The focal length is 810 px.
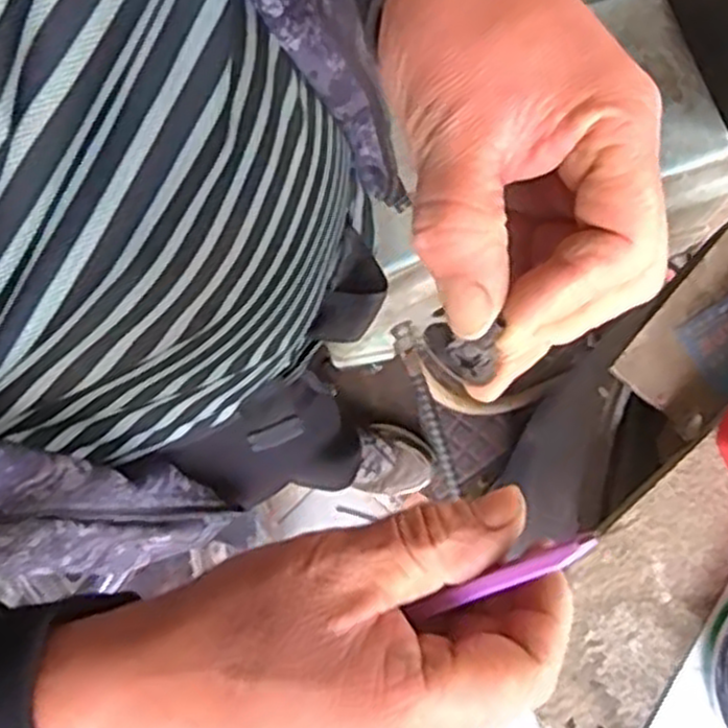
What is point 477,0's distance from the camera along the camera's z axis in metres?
0.228

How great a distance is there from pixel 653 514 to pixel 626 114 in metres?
0.286

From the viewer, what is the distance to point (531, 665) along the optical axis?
0.237 meters

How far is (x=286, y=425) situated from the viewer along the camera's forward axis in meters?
0.491

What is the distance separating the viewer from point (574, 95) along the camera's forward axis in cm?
22.3

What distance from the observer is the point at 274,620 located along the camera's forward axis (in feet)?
0.791

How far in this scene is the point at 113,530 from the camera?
447mm

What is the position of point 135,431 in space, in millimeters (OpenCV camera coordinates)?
(-108, 32, 417)

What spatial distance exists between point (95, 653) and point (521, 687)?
4.95 inches

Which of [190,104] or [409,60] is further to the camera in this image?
[190,104]

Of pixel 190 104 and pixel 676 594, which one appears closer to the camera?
pixel 190 104

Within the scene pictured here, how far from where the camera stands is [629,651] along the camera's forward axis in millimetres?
435

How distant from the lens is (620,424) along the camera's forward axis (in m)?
0.495

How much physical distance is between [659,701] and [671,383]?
0.181 m

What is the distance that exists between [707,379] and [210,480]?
345 mm

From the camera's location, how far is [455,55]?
0.230m

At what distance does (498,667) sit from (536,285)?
0.362 ft

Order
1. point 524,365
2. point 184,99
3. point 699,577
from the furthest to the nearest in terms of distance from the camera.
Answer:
point 699,577
point 184,99
point 524,365

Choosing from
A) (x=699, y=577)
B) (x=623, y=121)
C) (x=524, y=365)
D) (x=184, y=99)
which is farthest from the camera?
(x=699, y=577)

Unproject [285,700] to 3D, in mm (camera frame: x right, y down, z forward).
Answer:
(-20, 91, 231)

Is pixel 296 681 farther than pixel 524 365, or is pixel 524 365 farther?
pixel 524 365

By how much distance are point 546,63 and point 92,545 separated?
344 millimetres

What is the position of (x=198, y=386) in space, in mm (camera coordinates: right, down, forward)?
(-76, 10, 404)
